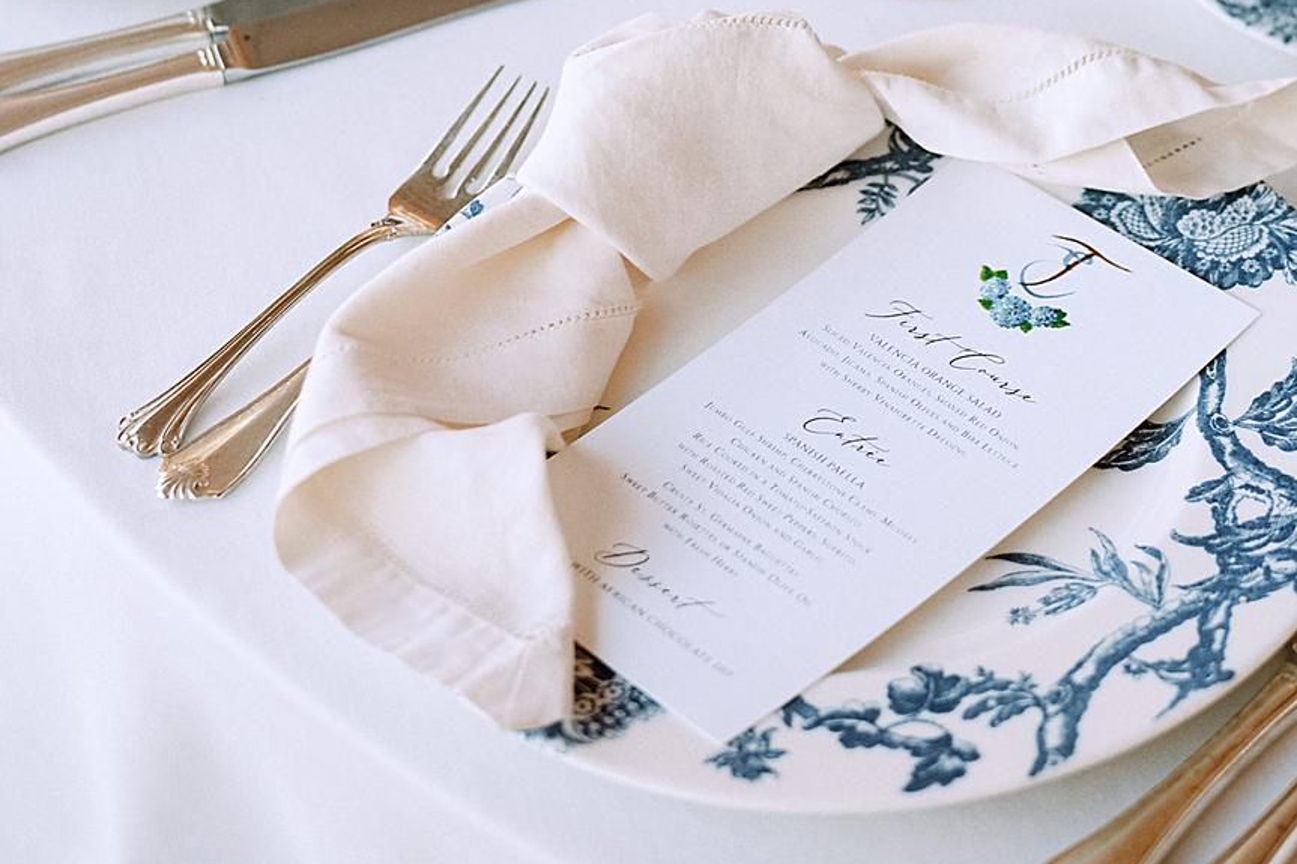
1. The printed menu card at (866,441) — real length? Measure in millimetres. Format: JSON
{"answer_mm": 190}
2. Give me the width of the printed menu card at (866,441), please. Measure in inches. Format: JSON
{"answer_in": 3.6}
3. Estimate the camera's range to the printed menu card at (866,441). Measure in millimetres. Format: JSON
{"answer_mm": 938}
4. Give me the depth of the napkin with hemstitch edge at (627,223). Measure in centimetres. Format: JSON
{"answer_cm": 97.2}
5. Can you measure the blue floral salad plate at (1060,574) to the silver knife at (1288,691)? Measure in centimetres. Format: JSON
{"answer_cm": 6.9}
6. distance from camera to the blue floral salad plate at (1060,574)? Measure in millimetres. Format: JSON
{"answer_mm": 902}
